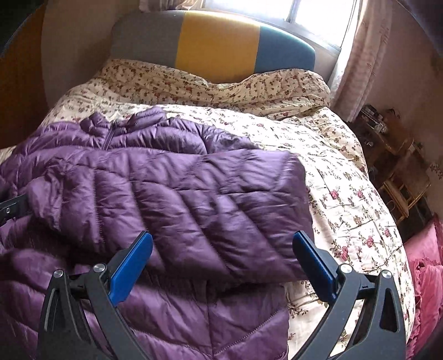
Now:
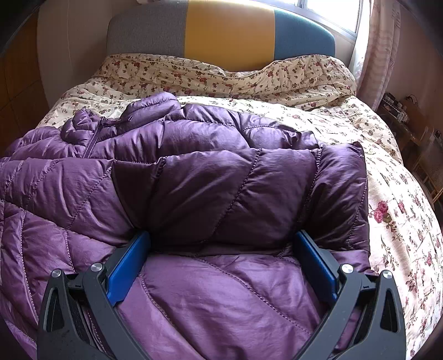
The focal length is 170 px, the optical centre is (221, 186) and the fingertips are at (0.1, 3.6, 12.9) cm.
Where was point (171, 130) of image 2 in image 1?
[160, 132]
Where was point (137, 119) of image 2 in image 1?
[139, 124]
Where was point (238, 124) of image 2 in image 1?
[200, 132]
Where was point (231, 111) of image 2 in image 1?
[199, 122]
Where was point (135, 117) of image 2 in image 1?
[138, 122]
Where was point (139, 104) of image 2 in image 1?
[140, 114]
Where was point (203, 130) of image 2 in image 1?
[179, 133]
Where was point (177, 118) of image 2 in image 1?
[164, 125]
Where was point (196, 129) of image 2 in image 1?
[175, 132]
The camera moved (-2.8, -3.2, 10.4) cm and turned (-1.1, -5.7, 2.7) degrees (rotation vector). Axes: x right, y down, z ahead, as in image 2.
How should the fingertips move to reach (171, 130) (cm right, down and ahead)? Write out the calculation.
Same point in image 1: (160, 132)
Lens distortion: small
Corrected for the turn = (160, 132) rotated by (1.1, 5.7, -2.7) degrees = (176, 133)
Shift in x = 176 - 171 = 5 px, too small to triangulate
Depth by eye ≈ 13.6 cm
Right of the camera ≈ -4.4 cm
Down from the camera ≈ -4.9 cm
From the fingertips = (right, down, depth) - fingertips = (-4.4, -4.9, 13.6) - (0.1, 3.6, 12.9) = (-4.5, -8.5, 0.7) cm
Between the fingers? no
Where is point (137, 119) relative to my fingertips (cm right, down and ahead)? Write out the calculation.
Same point in image 1: (139, 124)
Lens distortion: too large to triangulate
Depth by eye ≈ 15.3 cm
Right of the camera ≈ -8.9 cm
Down from the camera ≈ -7.1 cm
From the fingertips = (right, down, depth) - fingertips = (-8.9, -7.1, 15.3) - (0.1, 3.6, 12.9) = (-9.0, -10.7, 2.4) cm
Between the fingers? no
